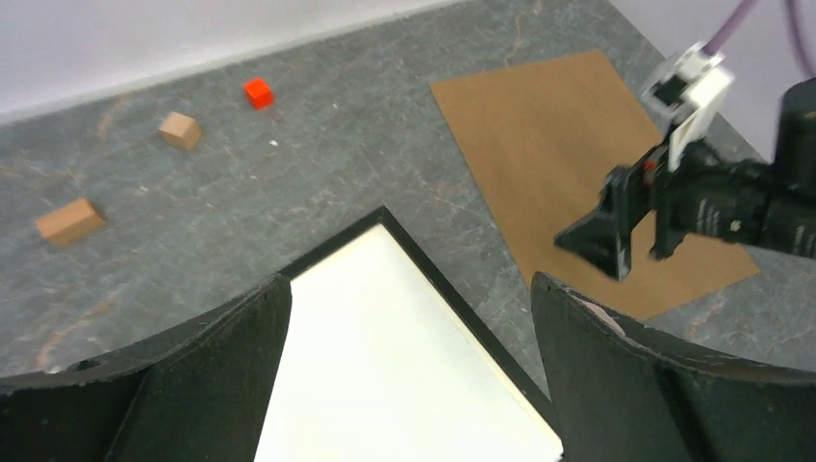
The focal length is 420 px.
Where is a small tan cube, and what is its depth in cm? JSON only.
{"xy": [180, 130], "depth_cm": 48.3}
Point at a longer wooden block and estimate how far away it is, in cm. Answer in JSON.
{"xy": [67, 219], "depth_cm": 42.8}
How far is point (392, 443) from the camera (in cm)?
39.8
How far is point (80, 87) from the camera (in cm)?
52.3
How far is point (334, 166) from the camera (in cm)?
52.1
